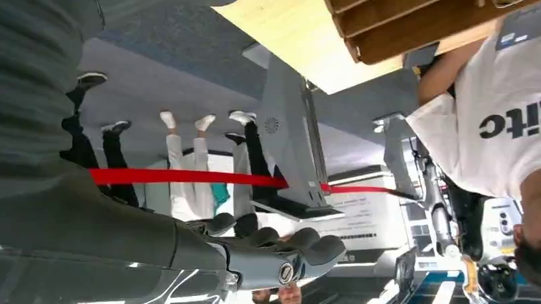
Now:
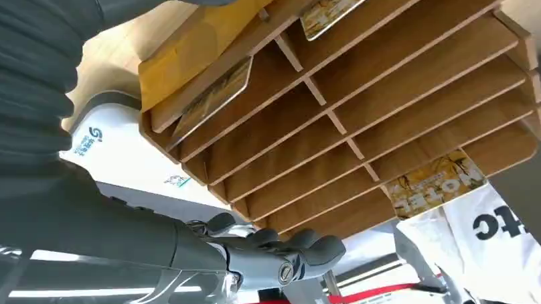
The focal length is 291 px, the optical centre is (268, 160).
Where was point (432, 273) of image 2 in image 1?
[410, 183]
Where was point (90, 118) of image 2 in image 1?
out of view
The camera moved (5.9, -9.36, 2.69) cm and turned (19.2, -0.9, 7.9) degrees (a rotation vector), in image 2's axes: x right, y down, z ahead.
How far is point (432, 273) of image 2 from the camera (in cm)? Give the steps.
Same point in image 1: (410, 183)
Lens distortion: small
With the camera's turn undone = (410, 183) rotated by (-19.2, 0.9, -7.9) degrees = (436, 265)
Parallax in y = 265 − 273 = -8 px, too small to triangulate
Estimated depth ≈ 306.2 cm
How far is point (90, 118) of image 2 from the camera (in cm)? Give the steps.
Same point in image 1: out of view, so can't triangulate
Estimated depth ≈ 21.7 cm
